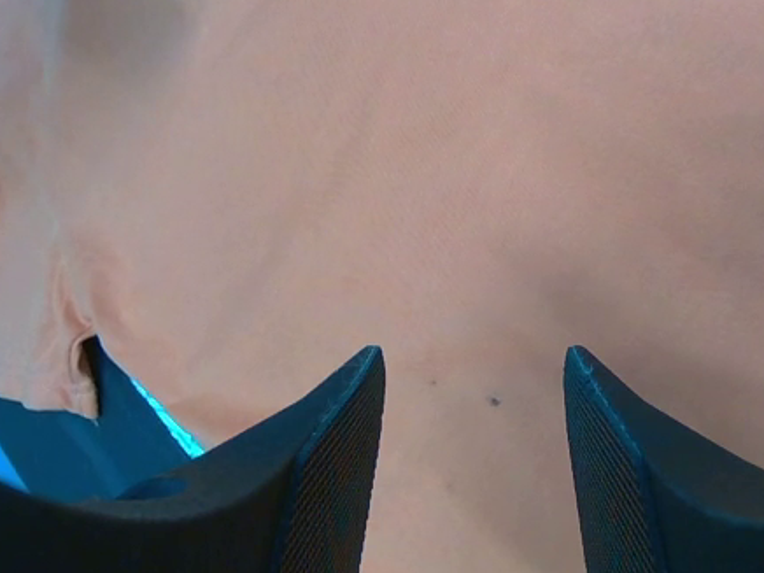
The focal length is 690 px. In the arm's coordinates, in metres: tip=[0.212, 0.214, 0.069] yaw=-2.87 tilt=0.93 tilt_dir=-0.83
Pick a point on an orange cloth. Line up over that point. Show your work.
Orange cloth: at (472, 107)
Spot straight below the gripper: (578, 326)
Gap right in the image ≈ -0.035 m
Gap up in the image ≈ 0.065 m
Image right, in the arm's axes = (cos(yaw), sin(yaw)) = (cos(-2.87), sin(-2.87)) = (-0.963, -0.268)
Image up, in the arm's axes = (-sin(yaw), cos(yaw)) = (0.268, -0.963)
Move = gap right × image right + gap up × image up = -0.035 × (-0.963, -0.268) + 0.065 × (0.268, -0.963) = (0.051, -0.053) m
Goal = tip + move = (0.212, 0.214) + (0.051, -0.053) = (0.263, 0.161) m
Length of the move = √(0.051² + (-0.053)²) = 0.074 m
Lined up to begin with (within 0.02 m)? 0.074 ≥ 0.02, so no
